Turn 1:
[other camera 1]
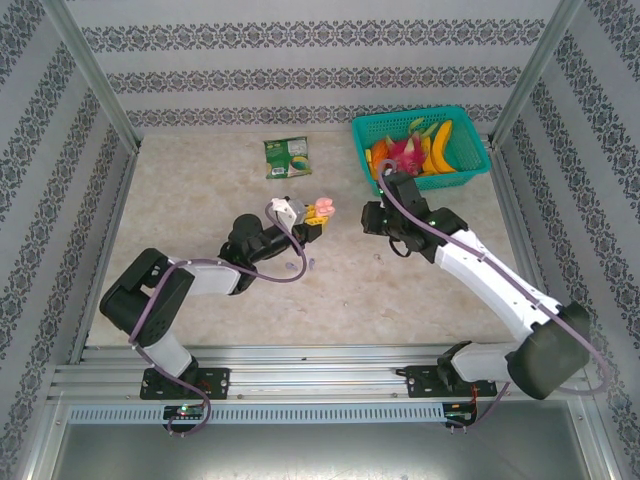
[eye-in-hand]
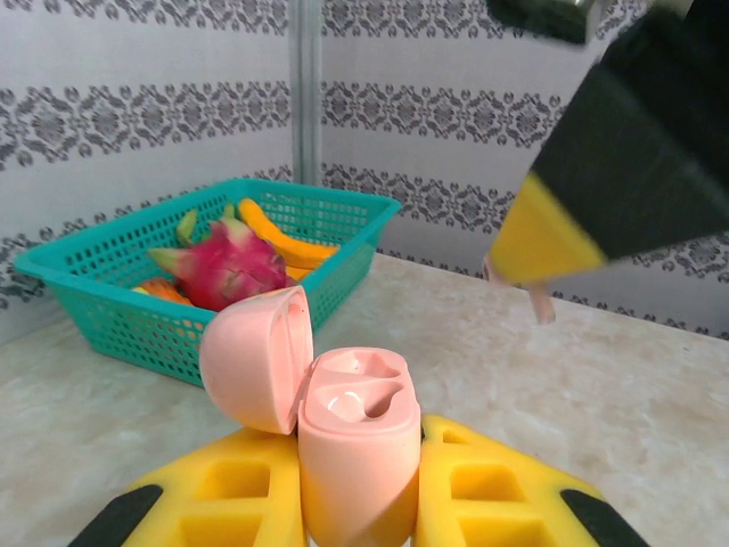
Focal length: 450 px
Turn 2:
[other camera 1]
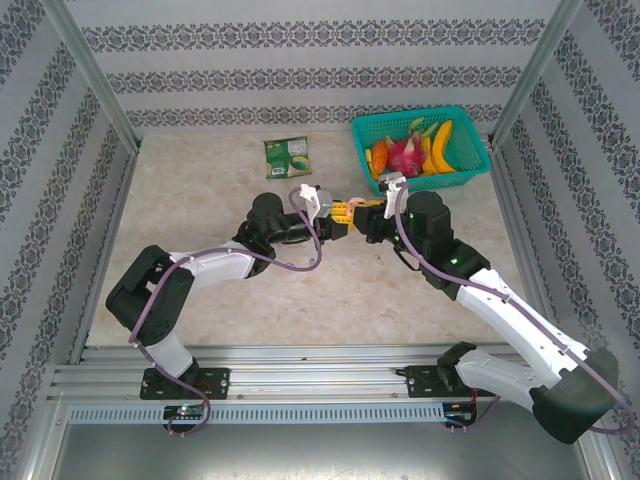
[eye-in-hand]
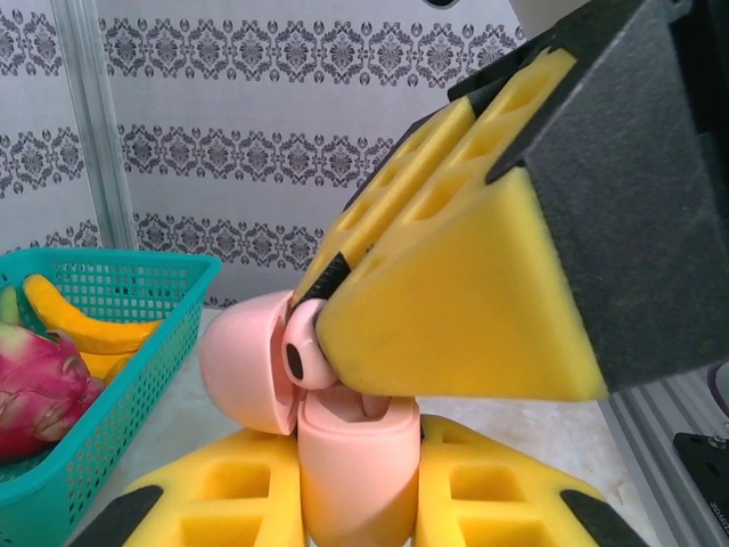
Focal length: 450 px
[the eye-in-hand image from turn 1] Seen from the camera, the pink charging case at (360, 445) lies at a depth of 6.5 centimetres.
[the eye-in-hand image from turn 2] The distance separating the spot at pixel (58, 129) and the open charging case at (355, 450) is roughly 70.0 centimetres.
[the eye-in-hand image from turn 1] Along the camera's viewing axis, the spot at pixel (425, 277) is 62.2 centimetres out.
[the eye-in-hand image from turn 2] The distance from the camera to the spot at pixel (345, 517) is 6.1 centimetres.
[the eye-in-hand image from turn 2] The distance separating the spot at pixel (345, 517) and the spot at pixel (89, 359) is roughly 48.4 centimetres.
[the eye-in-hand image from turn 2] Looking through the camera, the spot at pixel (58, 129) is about 59.5 centimetres away.
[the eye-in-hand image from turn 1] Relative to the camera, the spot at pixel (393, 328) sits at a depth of 50.1 centimetres.
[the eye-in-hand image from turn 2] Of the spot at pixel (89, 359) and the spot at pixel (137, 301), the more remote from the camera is the spot at pixel (137, 301).
